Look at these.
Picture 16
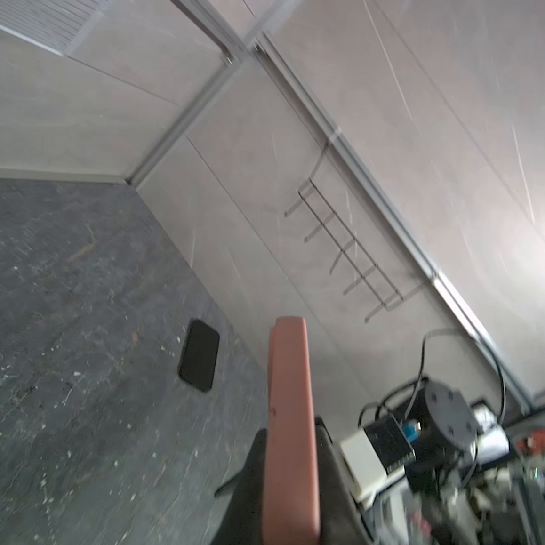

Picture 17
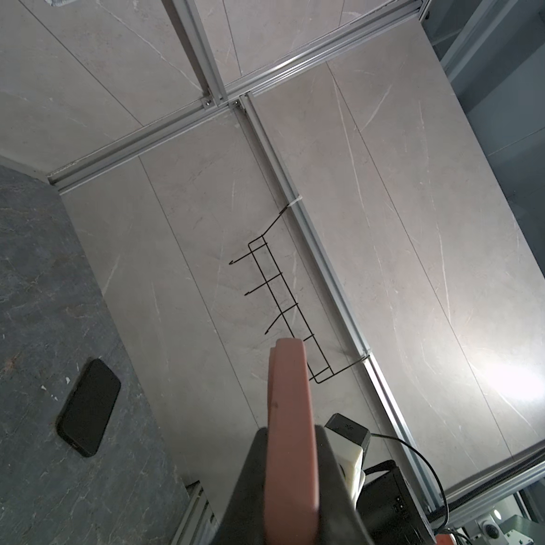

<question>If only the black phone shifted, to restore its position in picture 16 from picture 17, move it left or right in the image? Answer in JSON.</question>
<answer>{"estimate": "right"}</answer>
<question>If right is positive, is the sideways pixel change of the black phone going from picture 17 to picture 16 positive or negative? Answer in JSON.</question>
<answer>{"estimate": "positive"}</answer>
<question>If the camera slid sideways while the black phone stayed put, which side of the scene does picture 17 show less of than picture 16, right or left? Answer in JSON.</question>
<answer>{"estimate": "left"}</answer>
